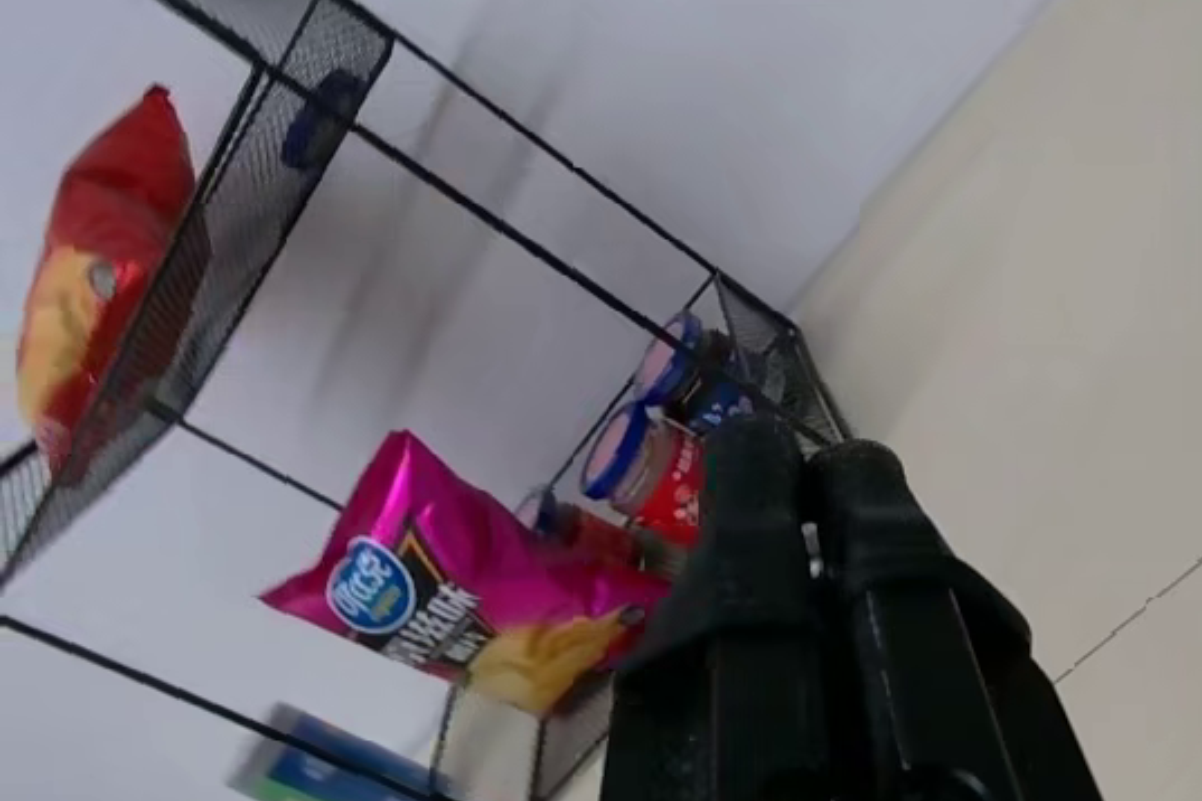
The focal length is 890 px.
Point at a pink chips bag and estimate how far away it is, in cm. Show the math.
Location: (430, 576)
Endpoints: (338, 518), (591, 666)
Size in the image = √((591 - 338)² + (666 - 518)²) = 293 px
Actual size ≈ 15.7 cm
Depth = focal length · actual size / size in the image = 890 · 15.7 / 293 = 47.7 cm
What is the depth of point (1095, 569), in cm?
26.8
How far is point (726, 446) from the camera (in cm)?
9.6
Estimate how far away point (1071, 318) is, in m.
0.346
